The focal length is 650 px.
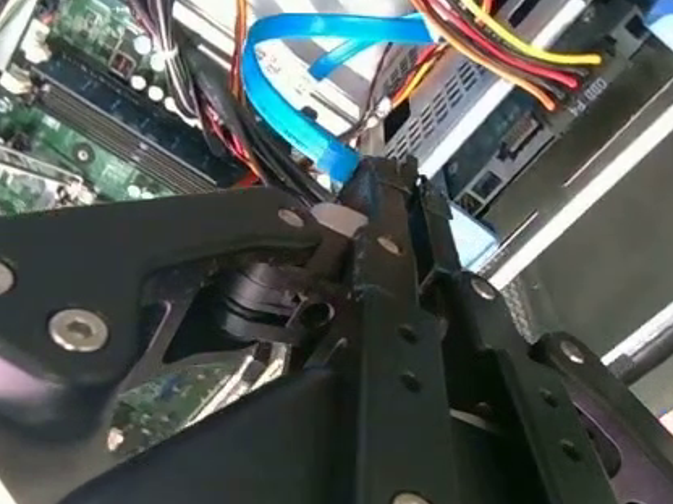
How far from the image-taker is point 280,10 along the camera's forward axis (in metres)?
0.303

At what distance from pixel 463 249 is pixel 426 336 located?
0.320 feet

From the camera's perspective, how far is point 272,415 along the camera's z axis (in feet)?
0.249

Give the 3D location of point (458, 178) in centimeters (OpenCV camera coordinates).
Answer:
(3.5, -2.1, 18.3)

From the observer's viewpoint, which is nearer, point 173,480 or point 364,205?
point 173,480

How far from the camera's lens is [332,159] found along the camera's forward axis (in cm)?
15.9

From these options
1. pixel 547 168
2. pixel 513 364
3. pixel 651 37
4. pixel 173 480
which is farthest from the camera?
pixel 547 168

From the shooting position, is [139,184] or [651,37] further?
[139,184]

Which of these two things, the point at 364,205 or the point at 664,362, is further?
the point at 664,362

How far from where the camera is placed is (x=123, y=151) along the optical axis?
31.6 centimetres

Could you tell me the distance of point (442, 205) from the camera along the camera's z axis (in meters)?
0.150

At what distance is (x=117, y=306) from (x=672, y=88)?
0.491ft

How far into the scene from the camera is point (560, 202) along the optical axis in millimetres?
182

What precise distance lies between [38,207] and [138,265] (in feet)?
0.954

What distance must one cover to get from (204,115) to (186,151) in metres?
0.045

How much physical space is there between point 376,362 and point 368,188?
0.206ft

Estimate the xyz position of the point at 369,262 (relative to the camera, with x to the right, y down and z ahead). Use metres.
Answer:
(0.006, 0.002, 0.109)

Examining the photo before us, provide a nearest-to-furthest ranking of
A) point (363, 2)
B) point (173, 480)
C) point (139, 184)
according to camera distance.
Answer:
point (173, 480)
point (363, 2)
point (139, 184)

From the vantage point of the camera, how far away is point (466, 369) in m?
0.107

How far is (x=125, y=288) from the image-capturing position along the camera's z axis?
79mm

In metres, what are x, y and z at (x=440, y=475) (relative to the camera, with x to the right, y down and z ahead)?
(0.011, 0.024, 0.069)

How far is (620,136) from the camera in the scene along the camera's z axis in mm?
170

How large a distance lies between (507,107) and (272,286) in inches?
3.99
